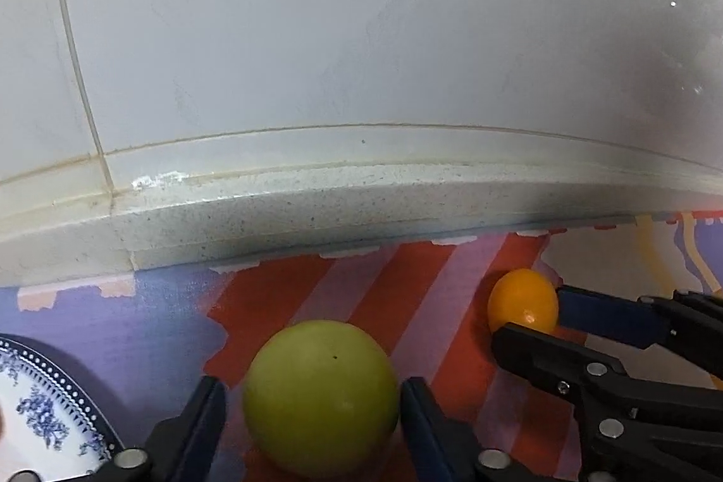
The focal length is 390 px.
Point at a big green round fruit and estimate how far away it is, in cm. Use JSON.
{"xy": [321, 385], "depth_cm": 9.7}
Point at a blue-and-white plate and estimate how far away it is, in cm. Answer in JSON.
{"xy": [50, 431], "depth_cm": 11.1}
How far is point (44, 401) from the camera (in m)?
0.117
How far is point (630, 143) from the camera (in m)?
0.170
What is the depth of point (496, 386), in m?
0.142
